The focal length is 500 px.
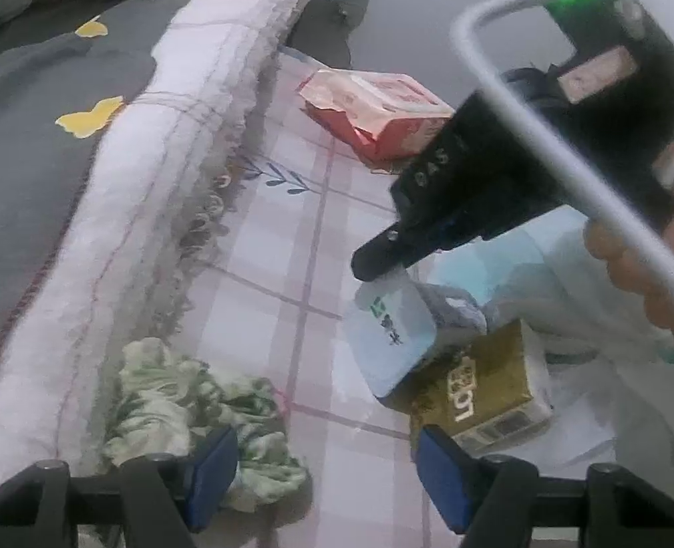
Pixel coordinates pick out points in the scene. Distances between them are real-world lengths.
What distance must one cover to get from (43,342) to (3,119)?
190mm

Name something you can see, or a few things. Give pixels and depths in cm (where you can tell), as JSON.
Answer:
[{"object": "crumpled green cloth", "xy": [207, 418]}, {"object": "checked sheet", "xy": [317, 237], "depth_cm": 35.4}, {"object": "gold pack", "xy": [491, 397], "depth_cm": 21.8}, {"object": "pink pack", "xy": [381, 113], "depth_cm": 45.4}]

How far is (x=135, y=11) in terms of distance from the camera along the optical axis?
48.9cm

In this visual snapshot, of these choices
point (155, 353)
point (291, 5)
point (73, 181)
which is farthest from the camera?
point (291, 5)

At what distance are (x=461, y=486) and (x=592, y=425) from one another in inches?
5.99

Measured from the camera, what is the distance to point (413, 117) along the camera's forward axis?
1.559 feet

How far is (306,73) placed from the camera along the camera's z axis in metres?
0.586

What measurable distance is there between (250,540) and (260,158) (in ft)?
0.973

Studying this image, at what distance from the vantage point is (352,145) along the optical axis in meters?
0.478

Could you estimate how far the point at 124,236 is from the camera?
21.7 centimetres

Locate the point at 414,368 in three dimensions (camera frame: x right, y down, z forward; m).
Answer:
(0.040, 0.048, 0.251)

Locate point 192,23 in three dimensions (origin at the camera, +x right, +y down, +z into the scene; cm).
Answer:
(-15.9, -28.3, 49.0)

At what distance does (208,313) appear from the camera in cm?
26.1

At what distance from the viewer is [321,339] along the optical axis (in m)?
0.286

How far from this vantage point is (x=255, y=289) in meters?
0.291

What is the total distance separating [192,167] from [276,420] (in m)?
0.155

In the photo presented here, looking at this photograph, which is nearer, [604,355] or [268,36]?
[604,355]

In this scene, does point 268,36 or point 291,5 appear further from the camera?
point 291,5
